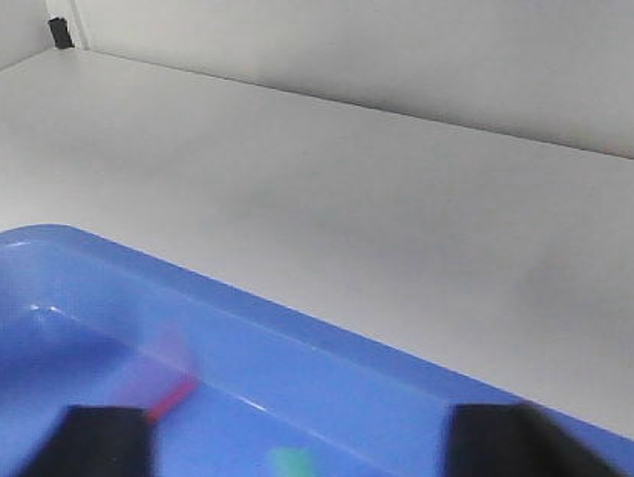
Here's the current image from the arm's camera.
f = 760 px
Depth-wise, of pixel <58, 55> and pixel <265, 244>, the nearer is pixel <265, 244>.
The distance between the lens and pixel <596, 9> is 35.0 cm.
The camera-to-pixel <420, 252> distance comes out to 33.4 cm.
